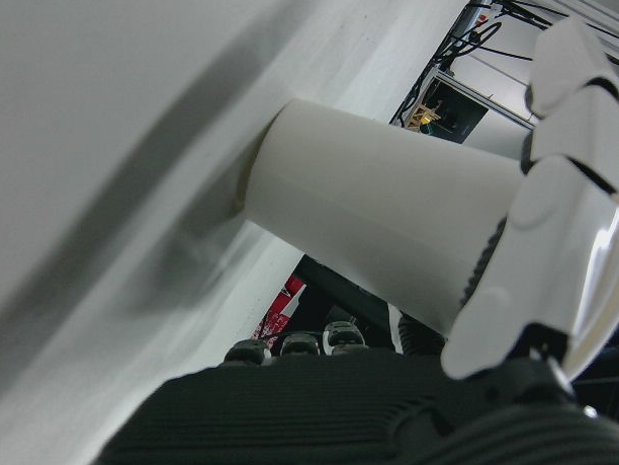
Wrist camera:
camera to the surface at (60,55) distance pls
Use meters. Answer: 0.07 m
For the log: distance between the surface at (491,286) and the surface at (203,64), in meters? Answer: 0.08 m
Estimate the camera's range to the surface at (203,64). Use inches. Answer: 4 in
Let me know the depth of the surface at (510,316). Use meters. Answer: 0.08 m
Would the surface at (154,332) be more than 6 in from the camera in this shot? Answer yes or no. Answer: yes
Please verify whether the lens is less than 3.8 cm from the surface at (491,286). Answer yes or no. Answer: no
